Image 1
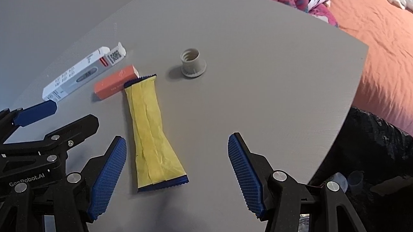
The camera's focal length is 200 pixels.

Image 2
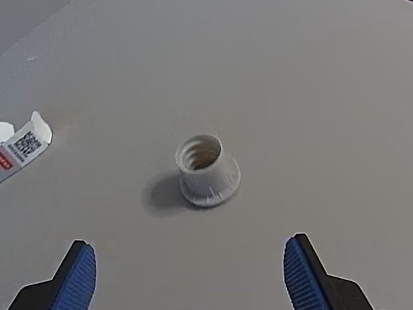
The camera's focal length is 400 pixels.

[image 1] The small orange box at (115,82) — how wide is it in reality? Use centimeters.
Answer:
approximately 2.7 centimeters
